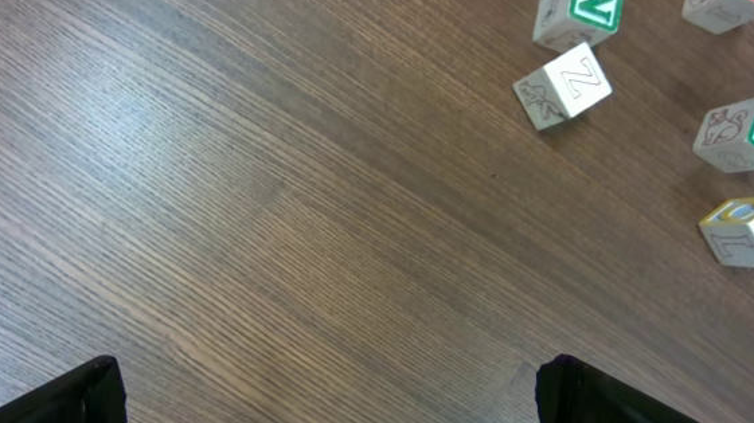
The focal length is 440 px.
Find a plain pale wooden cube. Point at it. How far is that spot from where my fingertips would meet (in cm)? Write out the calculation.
Where the fingertips would meet: pixel (335, 379), depth ≈ 9.5 cm
Plain pale wooden cube: pixel (566, 87), depth ≈ 22.4 cm
Forward = object depth − fingertip depth = 22.4 − 9.5 = 12.9 cm
Right of the fingertips ≈ 11.8 cm
Down from the fingertips ≈ -10.5 cm
Straight-line distance = √(forward² + right² + down²) = √(12.9² + 11.8² + (-10.5)²) = 20.4 cm
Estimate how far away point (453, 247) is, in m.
0.241
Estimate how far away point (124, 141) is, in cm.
21.3
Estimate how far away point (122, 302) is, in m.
0.209
